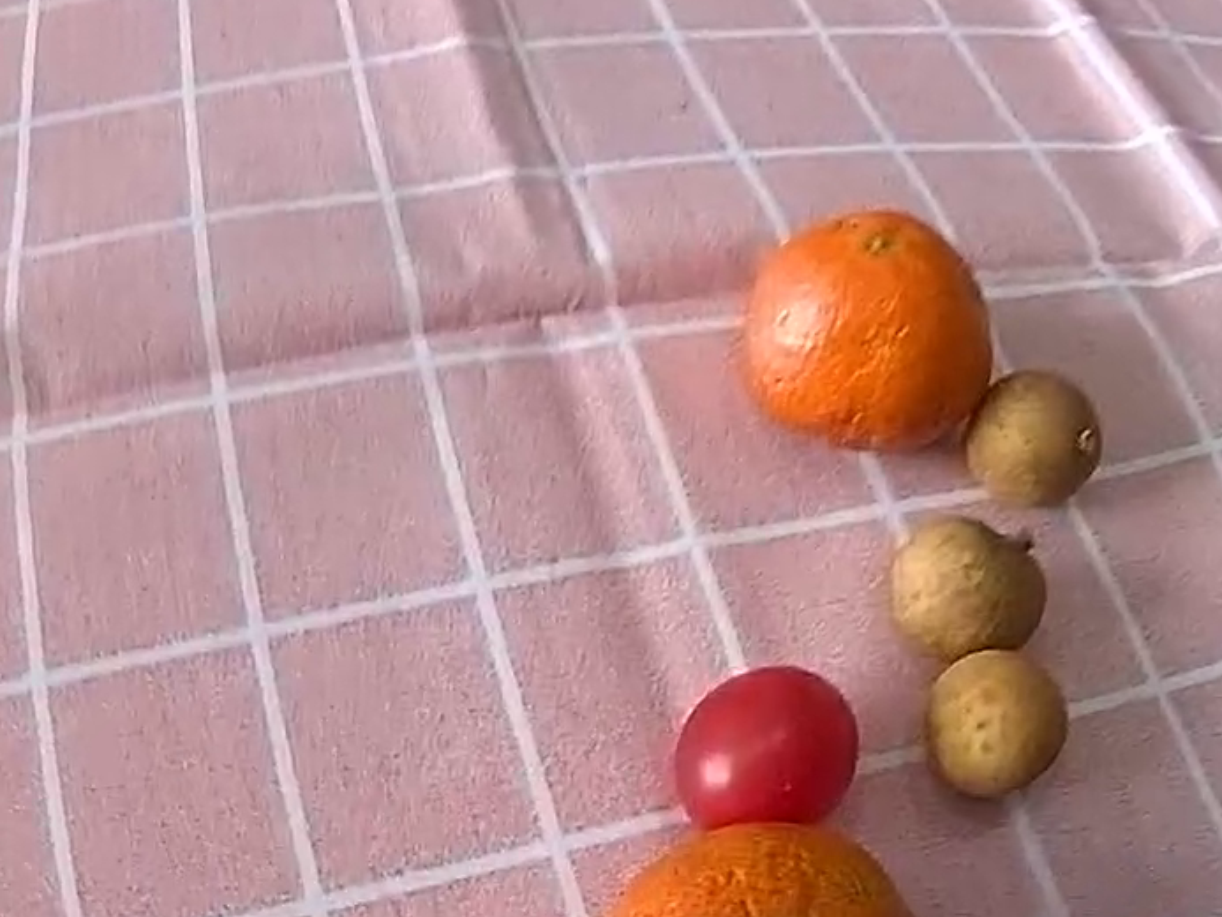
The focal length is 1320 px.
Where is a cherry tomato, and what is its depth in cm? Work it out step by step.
Pixel: (764, 741)
Opposite edges: (672, 751), (858, 741)
Span in the image = √((858 - 672)² + (751 - 741)²) = 186 px
True span ≈ 2.8 cm
Depth = focal length · true span / span in the image = 1320 · 2.8 / 186 = 19.9 cm
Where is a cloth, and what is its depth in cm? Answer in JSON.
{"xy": [89, 177], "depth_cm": 23.3}
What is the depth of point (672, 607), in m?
0.224
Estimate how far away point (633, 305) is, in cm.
25.1
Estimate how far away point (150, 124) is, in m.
0.242
